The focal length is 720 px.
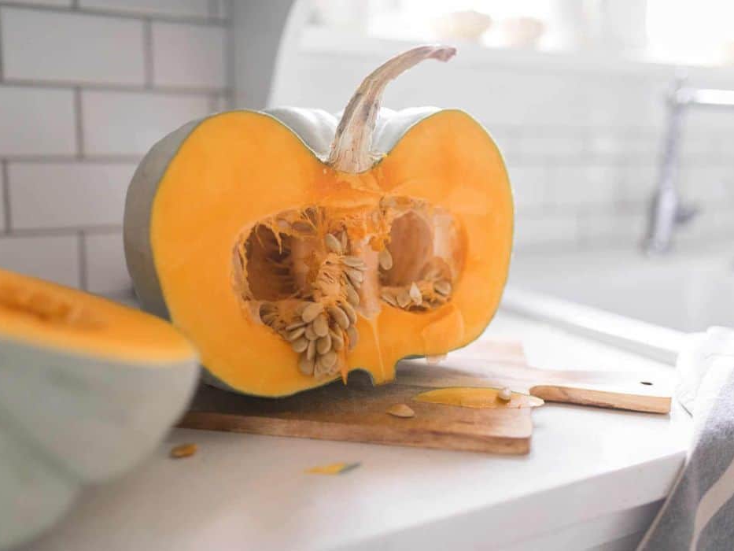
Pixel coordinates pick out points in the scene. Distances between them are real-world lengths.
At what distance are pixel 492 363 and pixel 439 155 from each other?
180 millimetres

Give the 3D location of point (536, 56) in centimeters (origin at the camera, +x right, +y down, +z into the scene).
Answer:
(22, -29, 94)

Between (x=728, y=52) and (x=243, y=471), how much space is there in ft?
3.88

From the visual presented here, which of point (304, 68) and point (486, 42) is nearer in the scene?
point (304, 68)

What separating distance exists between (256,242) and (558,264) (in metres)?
0.61

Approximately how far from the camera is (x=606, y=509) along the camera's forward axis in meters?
0.43

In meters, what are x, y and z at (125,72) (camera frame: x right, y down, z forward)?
(-0.25, -0.21, 0.73)

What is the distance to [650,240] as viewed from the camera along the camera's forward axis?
3.83 ft

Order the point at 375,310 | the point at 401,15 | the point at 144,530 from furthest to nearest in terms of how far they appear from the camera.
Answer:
the point at 401,15 > the point at 375,310 > the point at 144,530

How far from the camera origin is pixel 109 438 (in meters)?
0.30

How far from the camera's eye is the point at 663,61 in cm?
108

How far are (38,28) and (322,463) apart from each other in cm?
52

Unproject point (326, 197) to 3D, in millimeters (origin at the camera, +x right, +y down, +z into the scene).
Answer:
(-29, -55, 505)

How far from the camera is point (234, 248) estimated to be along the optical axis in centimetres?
47

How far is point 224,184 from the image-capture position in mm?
454

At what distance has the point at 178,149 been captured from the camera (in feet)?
1.43

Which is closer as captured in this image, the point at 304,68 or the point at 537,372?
the point at 537,372

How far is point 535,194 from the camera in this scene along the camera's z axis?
1100 millimetres

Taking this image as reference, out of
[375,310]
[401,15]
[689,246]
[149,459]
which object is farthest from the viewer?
[689,246]

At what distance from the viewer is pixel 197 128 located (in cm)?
44

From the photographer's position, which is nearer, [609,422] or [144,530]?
[144,530]

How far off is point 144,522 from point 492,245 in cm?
32

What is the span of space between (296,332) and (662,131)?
1.00 m
